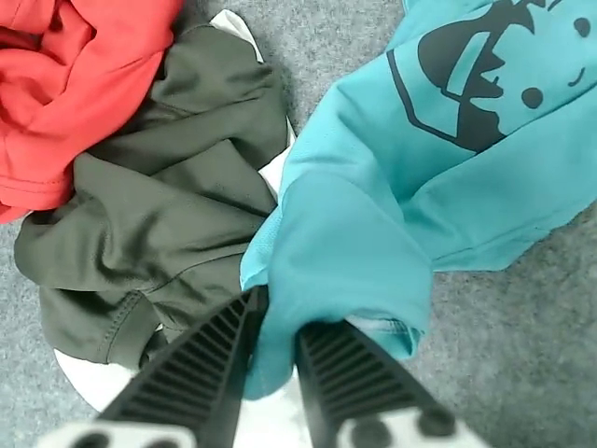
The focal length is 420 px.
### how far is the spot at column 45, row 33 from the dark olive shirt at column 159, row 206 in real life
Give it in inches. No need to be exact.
That's roughly 6 in.

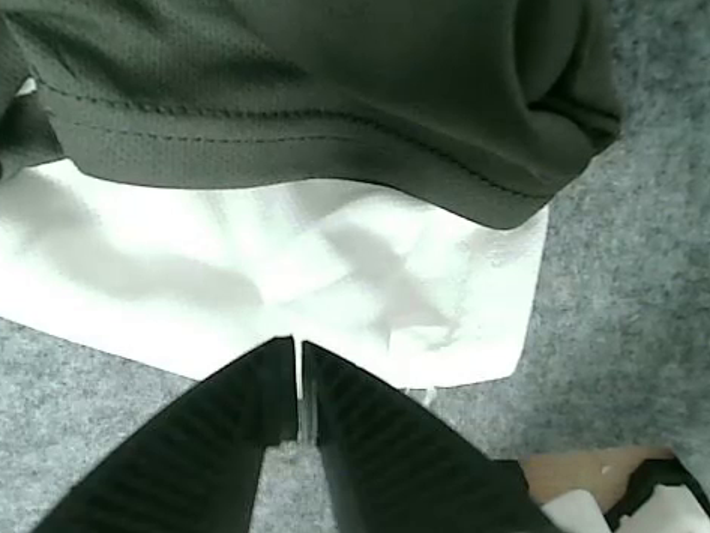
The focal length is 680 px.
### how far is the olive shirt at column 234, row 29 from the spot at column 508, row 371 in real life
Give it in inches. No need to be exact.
That's roughly 4 in.

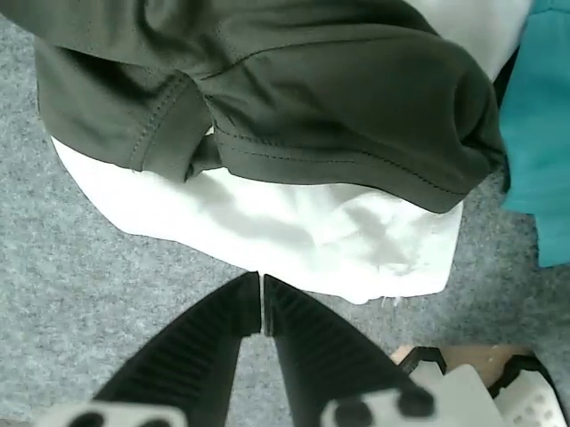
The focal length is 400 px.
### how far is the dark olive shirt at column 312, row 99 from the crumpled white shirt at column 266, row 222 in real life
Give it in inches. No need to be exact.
That's roughly 2 in.

